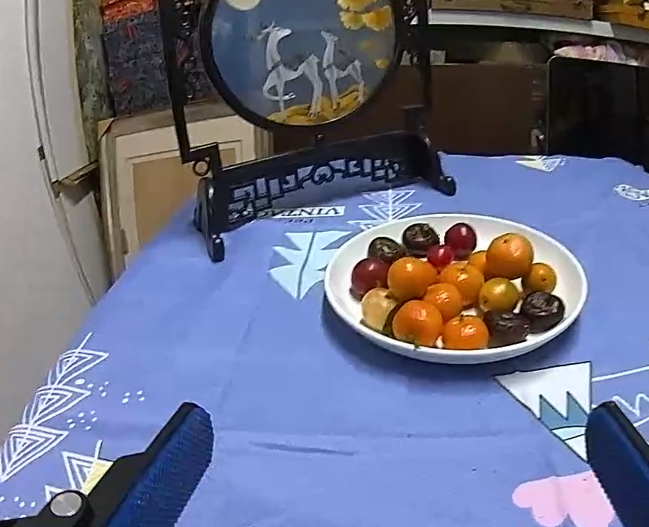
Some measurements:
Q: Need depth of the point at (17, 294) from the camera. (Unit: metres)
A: 1.193 metres.
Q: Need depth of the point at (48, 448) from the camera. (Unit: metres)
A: 0.312 metres.
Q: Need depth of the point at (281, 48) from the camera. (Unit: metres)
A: 0.594 metres.
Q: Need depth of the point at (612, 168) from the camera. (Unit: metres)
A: 0.765 metres.
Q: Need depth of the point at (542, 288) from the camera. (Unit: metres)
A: 0.401 metres.
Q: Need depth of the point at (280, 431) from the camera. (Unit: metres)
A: 0.328 metres.
